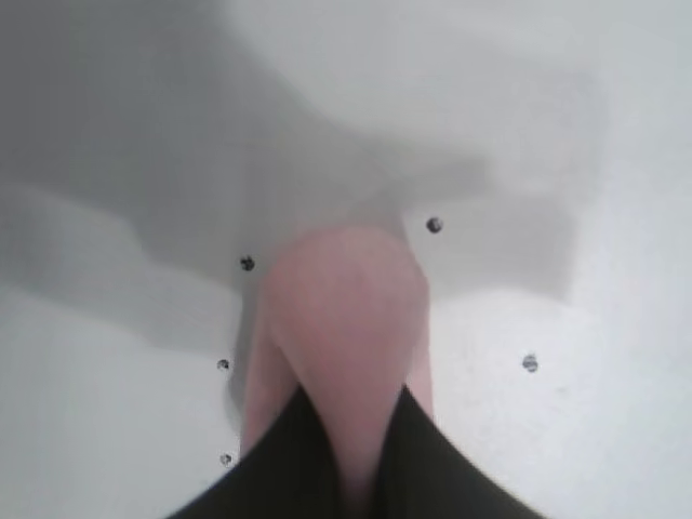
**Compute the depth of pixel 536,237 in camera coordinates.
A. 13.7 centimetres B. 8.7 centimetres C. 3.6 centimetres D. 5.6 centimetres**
A

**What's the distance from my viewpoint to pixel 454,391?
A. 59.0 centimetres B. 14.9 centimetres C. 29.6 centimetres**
B

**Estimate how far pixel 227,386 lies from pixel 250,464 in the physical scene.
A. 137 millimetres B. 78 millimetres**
B

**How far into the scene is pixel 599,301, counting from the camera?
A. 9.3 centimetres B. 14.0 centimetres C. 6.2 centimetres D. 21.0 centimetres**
B

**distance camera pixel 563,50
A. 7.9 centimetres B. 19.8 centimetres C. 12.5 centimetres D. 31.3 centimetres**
C

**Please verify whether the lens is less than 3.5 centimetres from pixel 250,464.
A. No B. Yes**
A

